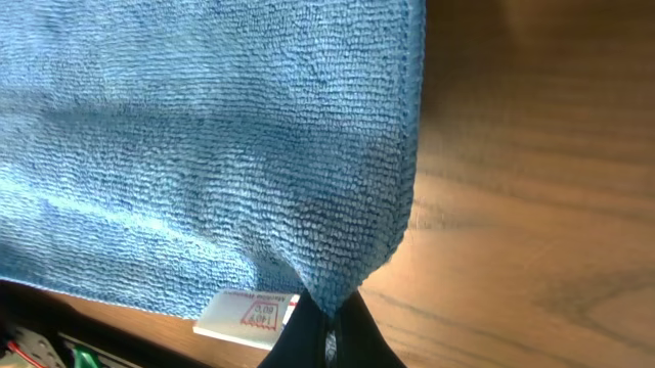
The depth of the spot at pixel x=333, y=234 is 9.8 centimeters.
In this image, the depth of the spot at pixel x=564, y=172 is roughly 11.4 centimeters.
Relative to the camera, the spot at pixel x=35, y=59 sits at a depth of 17.4 centimeters.
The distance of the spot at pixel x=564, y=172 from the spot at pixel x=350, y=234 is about 7.9 centimeters.
